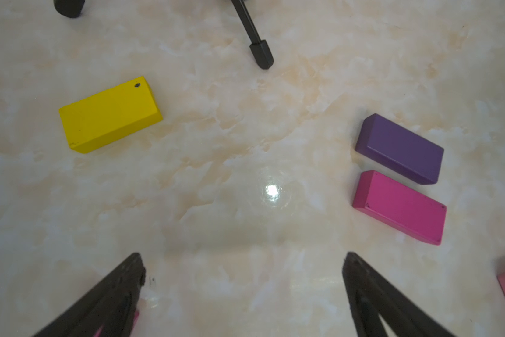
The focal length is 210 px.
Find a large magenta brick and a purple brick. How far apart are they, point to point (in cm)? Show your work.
Large magenta brick: at (386, 200), depth ≈ 14.6 cm
Purple brick: at (388, 143), depth ≈ 15.3 cm
Difference in the image plane ≈ 3.9 cm
Depth difference = 15.3 - 14.6 = 0.7 cm
Total distance = sqrt(difference in the image plane^2 + depth difference^2) = sqrt(3.9^2 + 0.7^2) = 4.0 cm
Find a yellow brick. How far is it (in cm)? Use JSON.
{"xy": [116, 112], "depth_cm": 14.2}
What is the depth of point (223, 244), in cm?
14.4
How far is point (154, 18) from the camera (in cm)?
17.7
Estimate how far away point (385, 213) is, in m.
0.143
